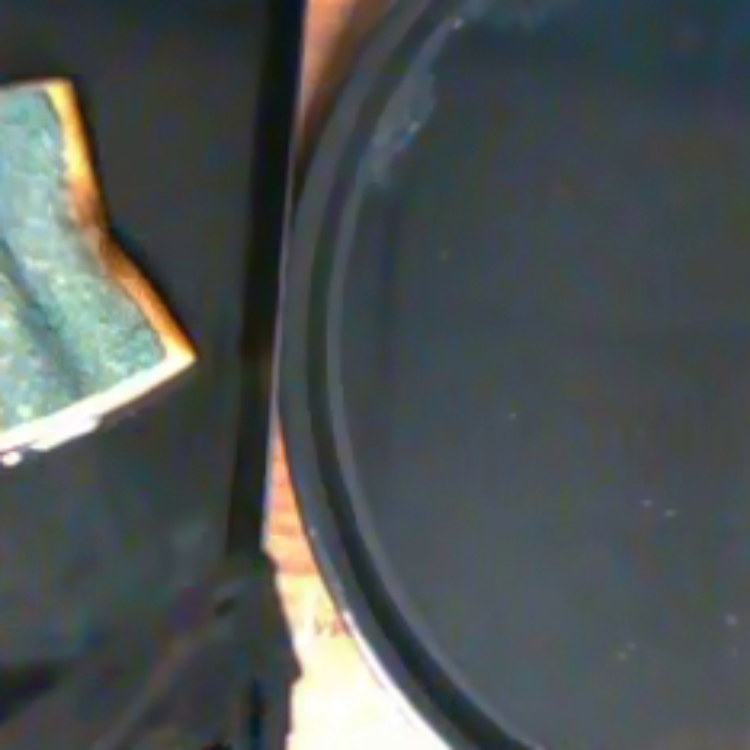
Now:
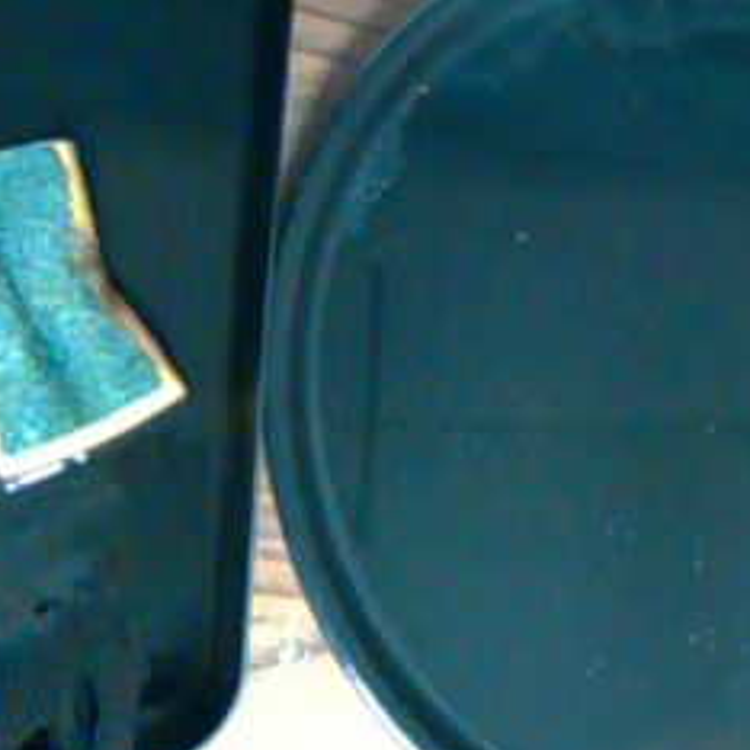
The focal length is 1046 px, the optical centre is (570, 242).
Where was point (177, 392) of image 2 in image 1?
[184, 361]
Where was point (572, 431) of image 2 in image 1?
[606, 401]
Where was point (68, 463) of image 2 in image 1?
[66, 436]
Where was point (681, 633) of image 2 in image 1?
[714, 613]
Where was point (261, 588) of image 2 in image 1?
[278, 566]
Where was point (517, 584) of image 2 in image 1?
[544, 563]
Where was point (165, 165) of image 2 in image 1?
[170, 106]
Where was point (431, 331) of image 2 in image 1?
[458, 292]
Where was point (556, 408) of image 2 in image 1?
[590, 376]
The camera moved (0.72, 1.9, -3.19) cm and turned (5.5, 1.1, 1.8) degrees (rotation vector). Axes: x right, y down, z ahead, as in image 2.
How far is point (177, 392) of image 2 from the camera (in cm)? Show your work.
In image 1: (184, 361)
Lens distortion: small
Without the rotation = (184, 361) rotated by (-5.5, -1.1, -1.8) degrees = (160, 478)
Parallax in y = 478 − 392 = 86 px
Pixels from centre = 478 − 242 = 236 px
Depth = (focal length × move down − pixels from centre × move ahead) / parallax = (1046 × 1.9 − 236 × (-3.19)) / 86 = (1987.4 − (-752.84)) / 86 = 2740.24 / 86 = 31.9 cm
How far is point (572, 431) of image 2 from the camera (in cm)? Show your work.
In image 1: (606, 401)
Lens distortion: small
Without the rotation = (606, 401) rotated by (-5.5, -1.1, -1.8) degrees = (593, 505)
Parallax in y = 505 − 431 = 74 px
Pixels from centre = 505 − 242 = 263 px
Depth = (focal length × move down − pixels from centre × move ahead) / parallax = (1046 × 1.9 − 263 × (-3.19)) / 74 = (1987.4 − (-838.97)) / 74 = 2826.37 / 74 = 38.2 cm
